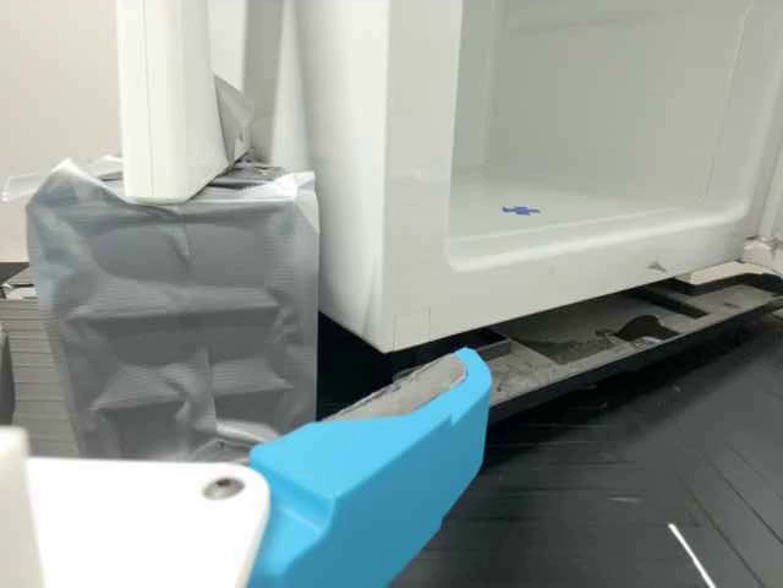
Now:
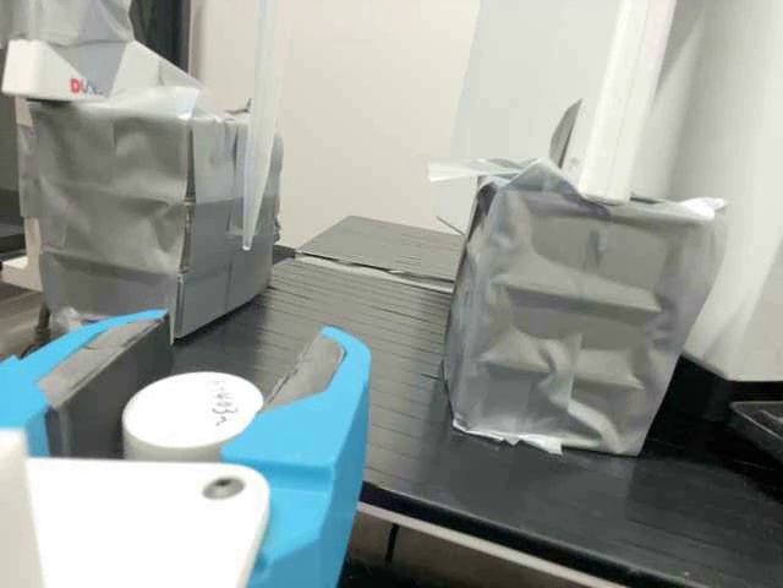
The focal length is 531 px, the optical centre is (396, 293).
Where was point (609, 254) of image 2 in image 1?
[198, 257]
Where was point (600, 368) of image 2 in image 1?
[239, 379]
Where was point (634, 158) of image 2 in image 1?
[176, 146]
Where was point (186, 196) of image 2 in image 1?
out of view
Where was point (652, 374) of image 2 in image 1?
[297, 369]
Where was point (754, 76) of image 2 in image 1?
[331, 25]
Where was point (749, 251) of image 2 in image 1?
[367, 219]
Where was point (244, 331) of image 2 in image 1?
out of view
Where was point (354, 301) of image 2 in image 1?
hidden
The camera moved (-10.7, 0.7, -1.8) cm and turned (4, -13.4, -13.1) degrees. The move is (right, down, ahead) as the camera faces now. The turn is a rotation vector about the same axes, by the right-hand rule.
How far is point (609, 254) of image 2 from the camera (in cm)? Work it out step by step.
Same point in image 1: (198, 257)
Lens distortion: small
Without the rotation = (198, 257) rotated by (-4, 13.4, 13.1) degrees = (338, 267)
Shift in x = 338 - 609 = -271 px
Pixels from centre = 338 - 396 = -58 px
Depth = (focal length * move right - pixels from centre * move ahead) / shift = (531 * (-10.7) - (-58) * (-1.8)) / (-271) = (-5681.7 - 104.4) / (-271) = -5786.1 / (-271) = 21.4 cm
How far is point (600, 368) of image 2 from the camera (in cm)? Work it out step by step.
Same point in image 1: (239, 379)
Lens distortion: small
Without the rotation = (239, 379) rotated by (-4, 13.4, 13.1) degrees = (347, 390)
Shift in x = 347 - 600 = -253 px
Pixels from centre = 347 - 396 = -49 px
Depth = (focal length * move right - pixels from centre * move ahead) / shift = (531 * (-10.7) - (-49) * (-1.8)) / (-253) = (-5681.7 - 88.2) / (-253) = -5769.9 / (-253) = 22.8 cm
